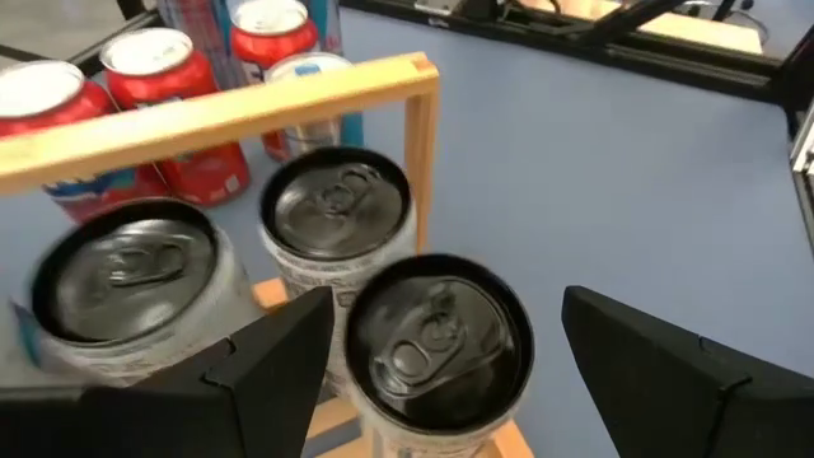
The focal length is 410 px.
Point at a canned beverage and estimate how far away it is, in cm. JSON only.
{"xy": [337, 208], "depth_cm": 14.1}
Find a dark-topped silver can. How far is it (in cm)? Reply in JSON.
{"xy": [439, 337], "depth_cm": 10.9}
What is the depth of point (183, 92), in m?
0.27
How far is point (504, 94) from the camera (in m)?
0.47
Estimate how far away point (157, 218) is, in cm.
13.7
